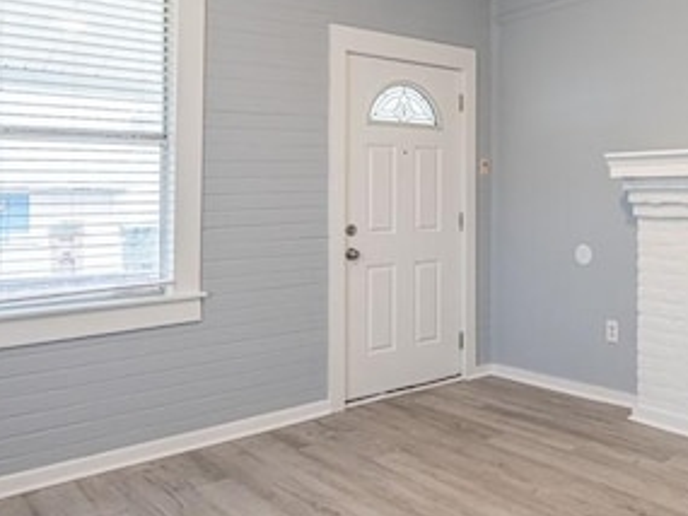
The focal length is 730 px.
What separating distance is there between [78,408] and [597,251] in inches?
111

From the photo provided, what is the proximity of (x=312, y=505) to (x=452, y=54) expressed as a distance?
2879mm

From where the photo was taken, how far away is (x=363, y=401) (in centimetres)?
434

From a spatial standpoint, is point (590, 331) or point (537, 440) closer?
point (537, 440)

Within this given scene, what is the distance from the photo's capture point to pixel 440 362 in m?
4.69

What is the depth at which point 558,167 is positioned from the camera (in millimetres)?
4388

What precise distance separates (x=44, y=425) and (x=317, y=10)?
2.42m

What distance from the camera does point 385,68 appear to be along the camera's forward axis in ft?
14.1

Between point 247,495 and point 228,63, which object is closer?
point 247,495

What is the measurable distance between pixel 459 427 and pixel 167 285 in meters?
1.63

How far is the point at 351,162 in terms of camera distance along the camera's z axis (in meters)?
4.24

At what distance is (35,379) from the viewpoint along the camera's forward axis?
11.1ft

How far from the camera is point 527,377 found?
15.3 feet

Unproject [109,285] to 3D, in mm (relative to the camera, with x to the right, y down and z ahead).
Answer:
(-1023, 116, 3543)

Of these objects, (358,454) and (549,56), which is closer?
(358,454)

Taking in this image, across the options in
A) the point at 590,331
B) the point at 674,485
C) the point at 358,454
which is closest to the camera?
the point at 674,485

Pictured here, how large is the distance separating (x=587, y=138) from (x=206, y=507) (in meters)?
2.86

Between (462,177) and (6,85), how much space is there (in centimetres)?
259

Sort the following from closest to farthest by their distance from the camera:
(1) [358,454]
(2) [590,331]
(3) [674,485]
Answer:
(3) [674,485], (1) [358,454], (2) [590,331]

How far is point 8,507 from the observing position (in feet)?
10.5

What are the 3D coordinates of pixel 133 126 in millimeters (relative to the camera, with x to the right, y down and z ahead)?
(-938, -618, 3565)

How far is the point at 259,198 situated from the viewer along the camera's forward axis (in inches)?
154

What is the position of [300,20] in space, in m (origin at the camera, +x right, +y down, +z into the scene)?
(-0.21, -1.29, 3.97)
